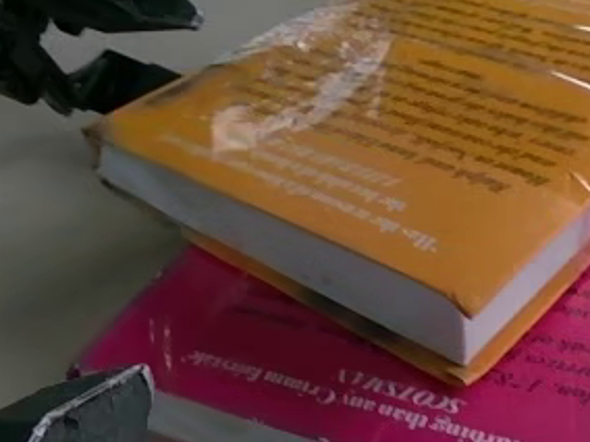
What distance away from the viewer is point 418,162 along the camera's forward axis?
0.218m

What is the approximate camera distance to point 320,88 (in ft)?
0.854

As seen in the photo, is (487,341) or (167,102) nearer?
(487,341)

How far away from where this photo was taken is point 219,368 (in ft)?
0.682

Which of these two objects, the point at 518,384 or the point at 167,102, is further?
the point at 167,102

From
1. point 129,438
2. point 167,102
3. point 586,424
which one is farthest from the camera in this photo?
point 167,102

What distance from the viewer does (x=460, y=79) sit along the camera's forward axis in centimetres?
25.3

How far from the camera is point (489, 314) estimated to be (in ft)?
0.603

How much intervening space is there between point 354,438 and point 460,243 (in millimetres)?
51

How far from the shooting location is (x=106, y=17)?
0.972 ft

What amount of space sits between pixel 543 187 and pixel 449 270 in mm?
39

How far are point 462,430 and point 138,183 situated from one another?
0.128m

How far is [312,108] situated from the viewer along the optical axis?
25.1 cm

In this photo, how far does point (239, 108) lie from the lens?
25.7 centimetres

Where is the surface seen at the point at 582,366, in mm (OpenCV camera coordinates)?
(69, 35, 190)

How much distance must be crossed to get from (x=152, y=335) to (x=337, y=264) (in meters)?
0.056

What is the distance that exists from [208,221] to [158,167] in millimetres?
21

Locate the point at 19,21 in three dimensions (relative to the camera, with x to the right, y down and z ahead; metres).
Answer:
(-0.099, -0.072, 0.315)

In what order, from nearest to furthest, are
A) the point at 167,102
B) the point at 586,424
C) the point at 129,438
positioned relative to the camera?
1. the point at 129,438
2. the point at 586,424
3. the point at 167,102

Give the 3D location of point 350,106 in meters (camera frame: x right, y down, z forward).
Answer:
(0.017, -0.034, 0.249)

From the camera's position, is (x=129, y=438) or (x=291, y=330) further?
(x=291, y=330)

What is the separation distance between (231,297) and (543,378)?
87 mm

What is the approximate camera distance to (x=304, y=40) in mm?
292
